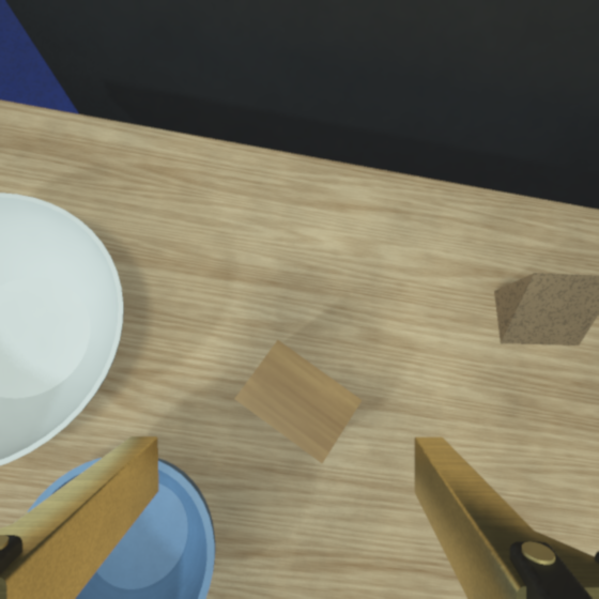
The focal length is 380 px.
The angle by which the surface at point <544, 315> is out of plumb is 42°.
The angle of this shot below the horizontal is 75°.
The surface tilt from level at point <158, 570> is 0°.
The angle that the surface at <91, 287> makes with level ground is 47°.
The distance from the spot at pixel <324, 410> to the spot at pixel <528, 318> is 178 mm.
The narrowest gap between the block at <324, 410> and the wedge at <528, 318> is 133 mm.
